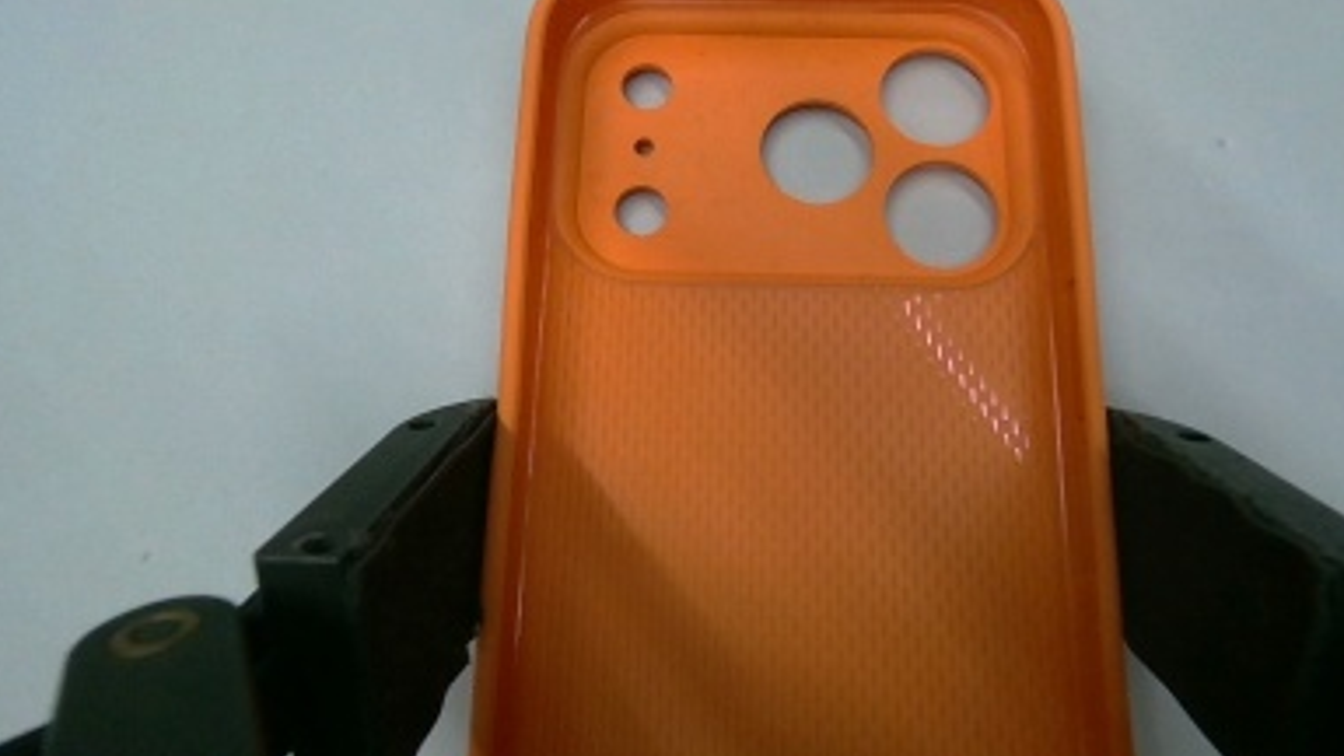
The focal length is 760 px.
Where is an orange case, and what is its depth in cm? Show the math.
Location: (803, 610)
Edges: (502, 388), (1100, 388)
Size in pixels = 1100 − 502 = 598 px
Actual size ≈ 6.7 cm
Depth = focal length × actual size / size in pixels = 760 × 6.7 / 598 = 8.5 cm
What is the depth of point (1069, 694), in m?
0.081
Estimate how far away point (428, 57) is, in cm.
11.8
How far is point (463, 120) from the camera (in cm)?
11.5
